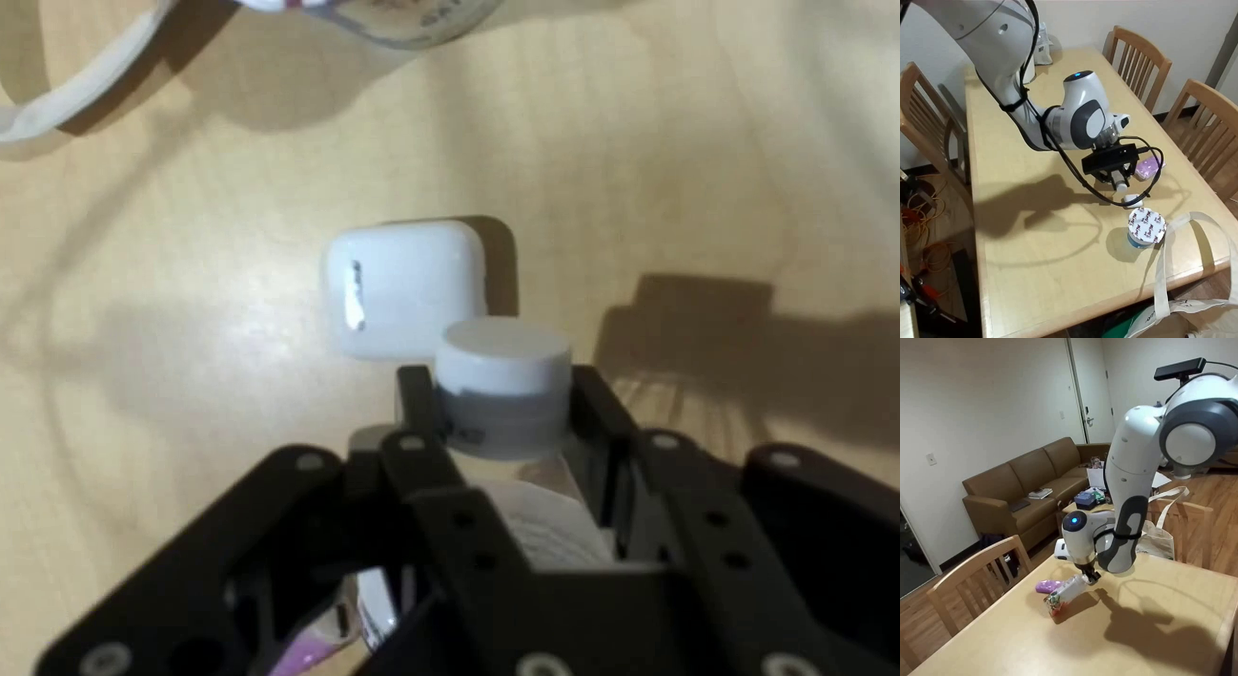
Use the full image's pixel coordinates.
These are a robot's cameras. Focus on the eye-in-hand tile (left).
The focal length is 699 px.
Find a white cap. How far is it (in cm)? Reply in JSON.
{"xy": [504, 368], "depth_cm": 15.4}
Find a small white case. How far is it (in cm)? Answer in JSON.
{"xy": [404, 291], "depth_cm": 21.8}
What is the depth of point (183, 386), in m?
0.280
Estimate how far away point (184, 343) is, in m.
0.278
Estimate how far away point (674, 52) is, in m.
0.199
